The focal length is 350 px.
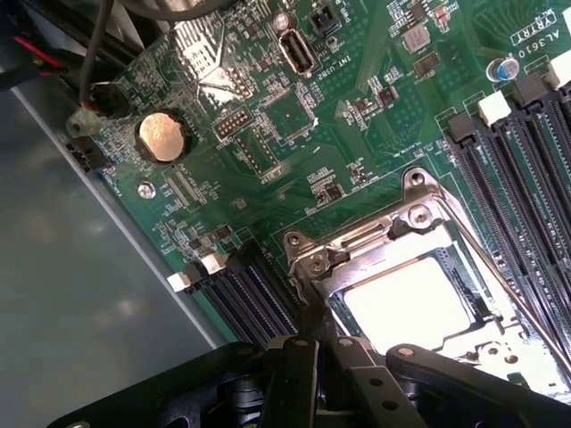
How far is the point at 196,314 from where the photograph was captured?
173 mm

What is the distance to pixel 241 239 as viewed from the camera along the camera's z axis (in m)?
0.158

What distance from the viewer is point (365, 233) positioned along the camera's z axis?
0.457ft

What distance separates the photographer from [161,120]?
139 mm

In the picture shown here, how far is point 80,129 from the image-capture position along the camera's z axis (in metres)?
0.153

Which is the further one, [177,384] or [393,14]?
[393,14]

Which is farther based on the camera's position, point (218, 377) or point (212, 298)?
point (212, 298)

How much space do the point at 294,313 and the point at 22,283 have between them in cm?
10.6

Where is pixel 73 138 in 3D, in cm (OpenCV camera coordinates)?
(-8.8, -3.3, 14.5)

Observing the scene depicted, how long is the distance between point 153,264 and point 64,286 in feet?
0.142

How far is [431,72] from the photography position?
0.119 m

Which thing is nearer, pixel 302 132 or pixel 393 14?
pixel 393 14

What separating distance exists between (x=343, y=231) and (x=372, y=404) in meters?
0.079

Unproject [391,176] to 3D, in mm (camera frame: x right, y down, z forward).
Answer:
(41, -16, 135)

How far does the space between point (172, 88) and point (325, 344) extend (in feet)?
0.368

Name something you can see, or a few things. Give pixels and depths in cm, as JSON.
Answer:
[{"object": "thin metal locking lever", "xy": [483, 256], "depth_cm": 13.6}, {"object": "round coin cell battery", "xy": [162, 136], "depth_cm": 14.1}, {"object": "cpu cover", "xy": [375, 242], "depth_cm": 14.0}]

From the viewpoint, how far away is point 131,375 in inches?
5.21

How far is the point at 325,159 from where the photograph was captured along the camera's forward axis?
13.7 centimetres
